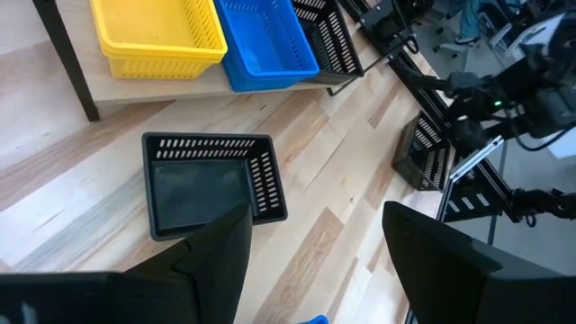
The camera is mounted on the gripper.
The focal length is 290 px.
Pointing the fingers straight at the blue basket near (268, 61) calls for a shift of 4.4 cm left and 5.2 cm up.
In the wrist view, the vertical jog that puts the tool tip in line with the yellow basket near (160, 36) is 8.0 cm up.
The gap between the jaw tips and the black basket near (211, 171) is about 29.9 cm.
The lateral offset of the yellow basket near (160, 36) from the gripper fingertips is 15.8 cm left.
The approach-axis offset between the TCP and the yellow basket near (160, 36) is 25.9 cm.
The fingertips would draw even with the blue basket near (268, 61) after a forward move of 35.9 cm.
